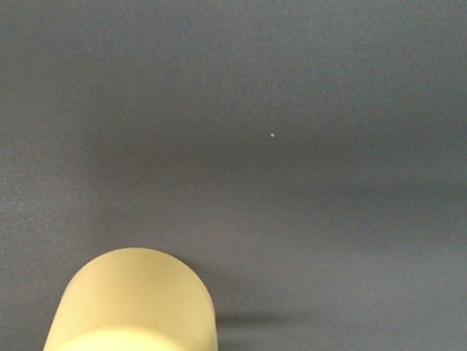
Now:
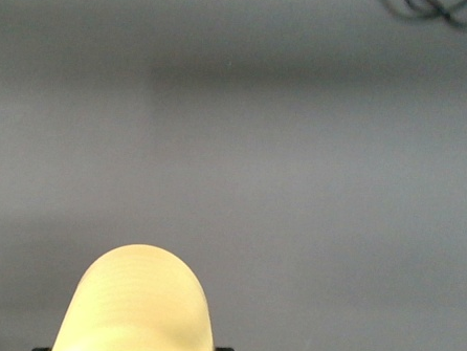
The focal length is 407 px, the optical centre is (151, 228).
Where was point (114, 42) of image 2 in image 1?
[2, 90]
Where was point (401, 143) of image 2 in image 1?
out of view
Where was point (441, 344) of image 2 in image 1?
out of view
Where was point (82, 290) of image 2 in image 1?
moved
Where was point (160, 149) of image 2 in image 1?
hidden
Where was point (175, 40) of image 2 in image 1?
[146, 80]
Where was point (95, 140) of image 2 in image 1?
out of view
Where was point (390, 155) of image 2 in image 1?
out of view
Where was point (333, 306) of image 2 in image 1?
out of view
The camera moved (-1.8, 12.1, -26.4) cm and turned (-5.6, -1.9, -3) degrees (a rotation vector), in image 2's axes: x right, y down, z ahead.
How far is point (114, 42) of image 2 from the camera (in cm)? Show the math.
Match in image 1: (2, 90)
Lens distortion: small
With the camera's turn undone = (2, 90) rotated by (5.6, 1.9, 3) degrees = (20, 38)
Shift in x = 20 - 114 = -94 px
Pixels from centre = 20 - 151 = -131 px
Depth = (focal length * move right - pixels from centre * move ahead) / shift = (407 * (-1.8) - (-131) * (-26.4)) / (-94) = (-732.6 - 3458.4) / (-94) = -4191 / (-94) = 44.6 cm
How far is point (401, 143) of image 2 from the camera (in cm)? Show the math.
Match in image 1: out of view, so can't triangulate
Estimated depth ~ 45.8 cm
